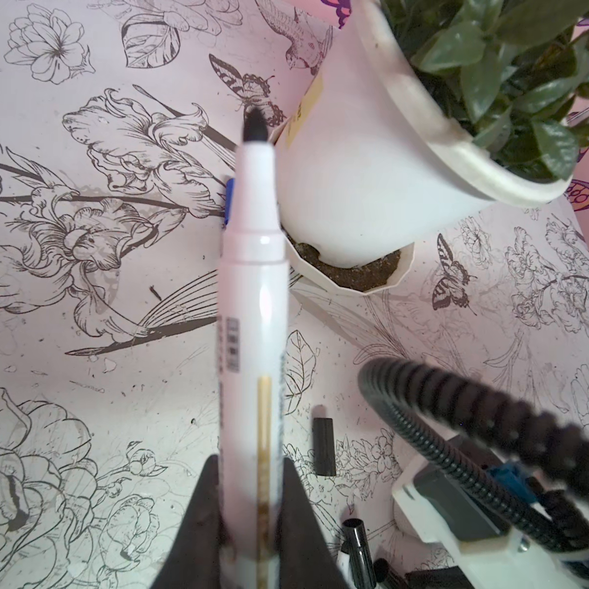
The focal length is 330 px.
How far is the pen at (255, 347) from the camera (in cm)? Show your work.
Physical span ≈ 1.2 cm
Edges: (217, 347), (285, 348)
Span in pixels = √((285 − 217)² + (348 − 347)²) = 68 px
Depth = focal length × physical span / span in pixels = 330 × 1.2 / 68 = 5.8 cm
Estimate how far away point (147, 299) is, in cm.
21.4
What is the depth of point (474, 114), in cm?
12.3
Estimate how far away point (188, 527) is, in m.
0.064
